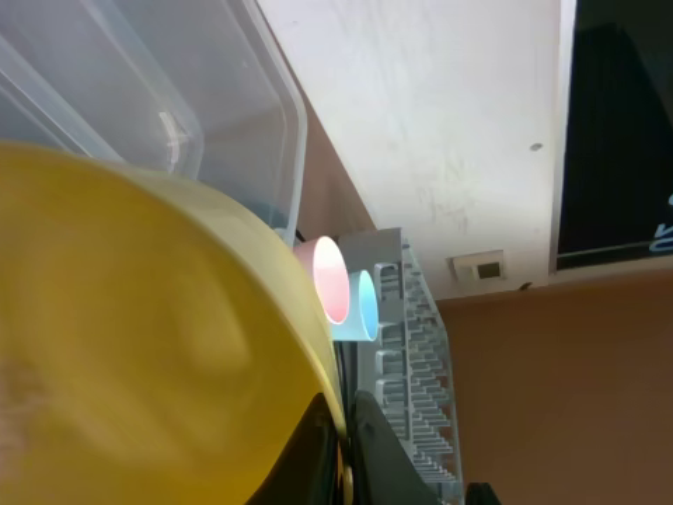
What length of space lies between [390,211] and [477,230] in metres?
0.207

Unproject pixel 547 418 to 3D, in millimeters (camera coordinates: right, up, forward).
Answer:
(488, -384, 1034)

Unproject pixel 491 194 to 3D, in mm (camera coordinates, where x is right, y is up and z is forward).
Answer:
(307, 115, 893)

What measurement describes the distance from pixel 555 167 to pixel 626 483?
67.0 cm

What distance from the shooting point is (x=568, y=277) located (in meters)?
1.170

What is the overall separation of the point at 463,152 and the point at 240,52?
1.844 ft

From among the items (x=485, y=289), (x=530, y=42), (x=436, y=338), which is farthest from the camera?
(x=485, y=289)

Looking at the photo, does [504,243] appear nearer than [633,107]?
No

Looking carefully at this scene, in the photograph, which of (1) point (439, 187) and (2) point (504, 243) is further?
(2) point (504, 243)

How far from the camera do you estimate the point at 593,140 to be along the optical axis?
788mm

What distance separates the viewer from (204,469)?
0.428 ft

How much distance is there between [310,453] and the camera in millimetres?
67

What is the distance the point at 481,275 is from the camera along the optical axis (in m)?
1.164

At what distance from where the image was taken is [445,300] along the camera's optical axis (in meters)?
1.281

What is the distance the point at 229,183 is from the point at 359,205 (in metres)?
0.572

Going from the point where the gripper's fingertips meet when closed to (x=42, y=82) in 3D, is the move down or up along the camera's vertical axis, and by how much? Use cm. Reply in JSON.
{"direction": "up", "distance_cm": 12.9}

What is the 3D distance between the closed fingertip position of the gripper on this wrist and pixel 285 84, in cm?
28.9

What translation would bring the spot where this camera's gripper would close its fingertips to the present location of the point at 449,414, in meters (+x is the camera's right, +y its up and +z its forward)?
(0.246, -0.320, 0.893)

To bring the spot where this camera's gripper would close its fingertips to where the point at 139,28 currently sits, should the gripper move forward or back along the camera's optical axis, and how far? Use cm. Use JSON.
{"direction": "forward", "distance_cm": 22.3}

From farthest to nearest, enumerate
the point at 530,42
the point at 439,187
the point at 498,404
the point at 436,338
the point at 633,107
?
1. the point at 498,404
2. the point at 436,338
3. the point at 439,187
4. the point at 633,107
5. the point at 530,42

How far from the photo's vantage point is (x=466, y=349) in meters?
1.188

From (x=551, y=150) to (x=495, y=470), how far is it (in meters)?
0.708

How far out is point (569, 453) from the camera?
3.212 ft

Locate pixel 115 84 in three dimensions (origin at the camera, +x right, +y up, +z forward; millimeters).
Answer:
(-149, 113, 308)

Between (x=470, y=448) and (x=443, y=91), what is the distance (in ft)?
2.648

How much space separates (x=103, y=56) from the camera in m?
0.301

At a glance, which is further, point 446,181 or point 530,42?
point 446,181
